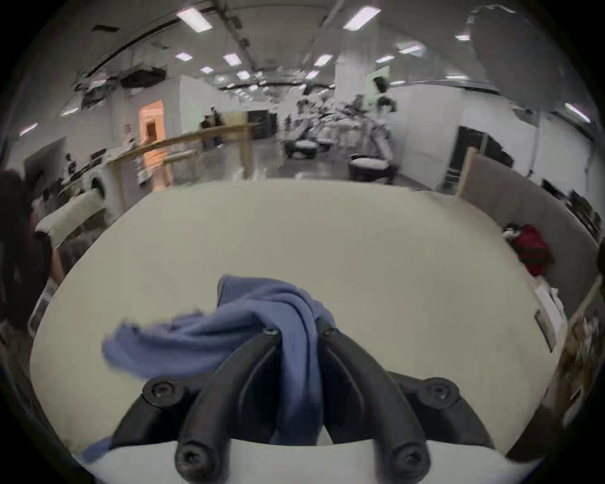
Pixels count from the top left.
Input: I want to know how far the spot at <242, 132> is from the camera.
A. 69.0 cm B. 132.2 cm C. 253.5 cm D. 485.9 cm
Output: B
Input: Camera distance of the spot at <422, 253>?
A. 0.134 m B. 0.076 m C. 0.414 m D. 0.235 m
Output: C
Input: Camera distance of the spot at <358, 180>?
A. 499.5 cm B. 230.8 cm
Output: B
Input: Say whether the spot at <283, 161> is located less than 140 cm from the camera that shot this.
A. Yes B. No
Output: B
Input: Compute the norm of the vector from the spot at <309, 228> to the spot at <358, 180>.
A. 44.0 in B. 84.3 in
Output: B
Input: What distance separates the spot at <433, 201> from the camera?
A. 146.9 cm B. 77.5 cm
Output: B
